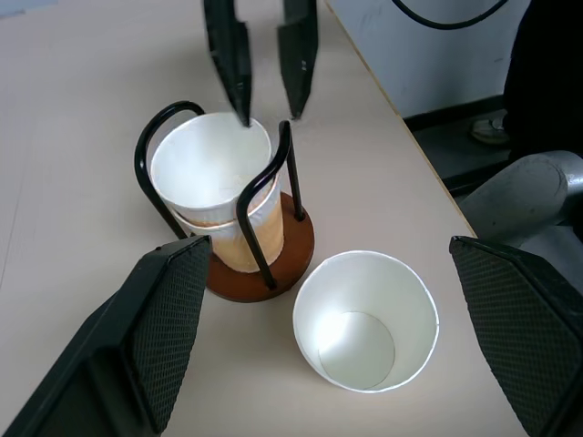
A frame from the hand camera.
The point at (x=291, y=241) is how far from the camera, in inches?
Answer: Estimated at 11.7 in.
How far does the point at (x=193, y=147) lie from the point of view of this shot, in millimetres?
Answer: The camera is 233 mm from the point at (x=193, y=147).
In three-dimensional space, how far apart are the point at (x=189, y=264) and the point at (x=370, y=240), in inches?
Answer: About 9.1 in apart.
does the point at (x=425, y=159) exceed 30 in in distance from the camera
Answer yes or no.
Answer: No.
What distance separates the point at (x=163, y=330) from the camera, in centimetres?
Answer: Depth: 7.1 cm.
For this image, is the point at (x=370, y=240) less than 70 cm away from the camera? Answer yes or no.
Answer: Yes.
